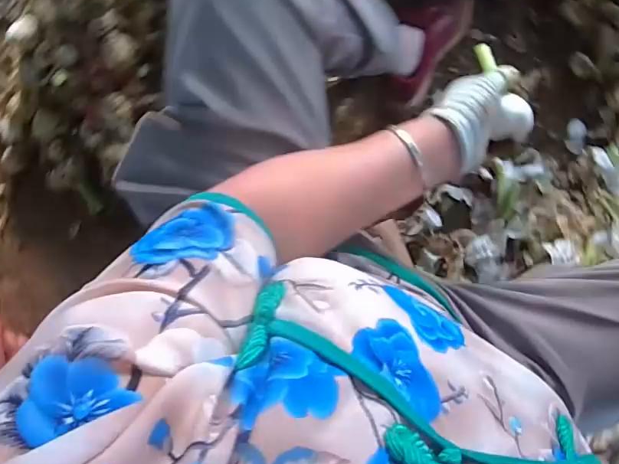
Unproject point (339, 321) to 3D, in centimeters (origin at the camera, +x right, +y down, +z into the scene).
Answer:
(1.4, 4.1, 21.2)

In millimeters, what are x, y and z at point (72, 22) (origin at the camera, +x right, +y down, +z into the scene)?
(-338, -297, 564)

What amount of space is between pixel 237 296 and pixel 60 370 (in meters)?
0.103

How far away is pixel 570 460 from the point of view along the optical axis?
217mm

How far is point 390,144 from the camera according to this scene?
1.112 ft

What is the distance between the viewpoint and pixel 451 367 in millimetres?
228

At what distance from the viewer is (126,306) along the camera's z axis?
0.626 feet

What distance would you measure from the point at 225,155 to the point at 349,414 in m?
0.271

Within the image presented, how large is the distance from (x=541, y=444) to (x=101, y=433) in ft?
0.710

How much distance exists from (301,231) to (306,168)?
1.71 inches

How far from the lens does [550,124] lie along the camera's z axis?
744 mm

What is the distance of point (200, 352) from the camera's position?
0.184m

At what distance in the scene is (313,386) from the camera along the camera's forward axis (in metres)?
0.175

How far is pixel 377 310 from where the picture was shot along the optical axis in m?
0.227

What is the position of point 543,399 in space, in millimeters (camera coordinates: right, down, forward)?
(143, 103, 249)

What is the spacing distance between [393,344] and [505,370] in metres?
0.091

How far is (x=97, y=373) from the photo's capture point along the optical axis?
152mm
